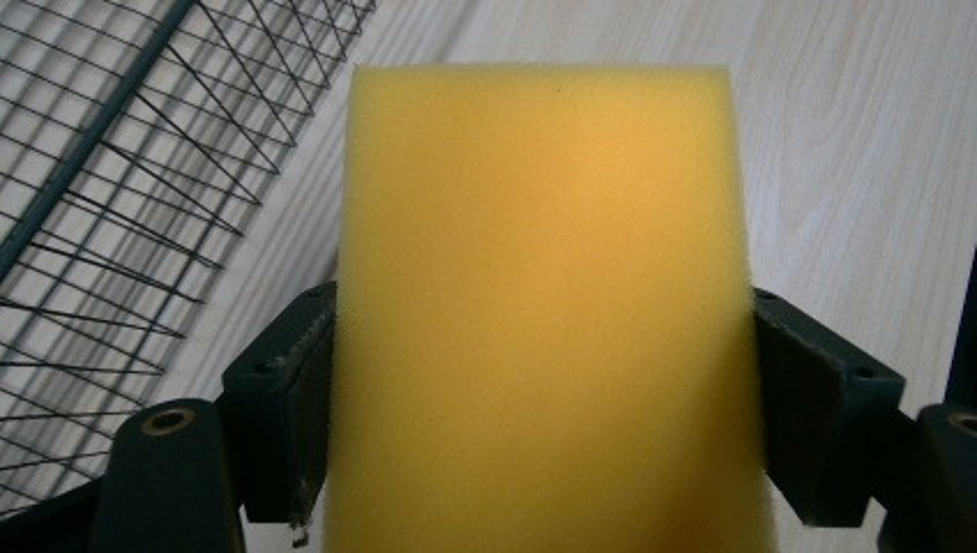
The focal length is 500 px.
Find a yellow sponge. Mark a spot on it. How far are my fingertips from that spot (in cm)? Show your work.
Where the fingertips would meet: at (533, 305), depth ≈ 11.2 cm
Yellow sponge: at (544, 429), depth ≈ 7.6 cm
Forward = object depth - fingertip depth = 7.6 - 11.2 = -3.6 cm
Right of the fingertips ≈ -0.2 cm
Down from the fingertips ≈ 1.7 cm
Total distance = sqrt(forward^2 + right^2 + down^2) = sqrt((-3.6)^2 + (-0.2)^2 + 1.7^2) = 4.0 cm
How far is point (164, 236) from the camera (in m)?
0.179
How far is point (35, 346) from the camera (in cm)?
16.9
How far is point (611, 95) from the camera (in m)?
0.083
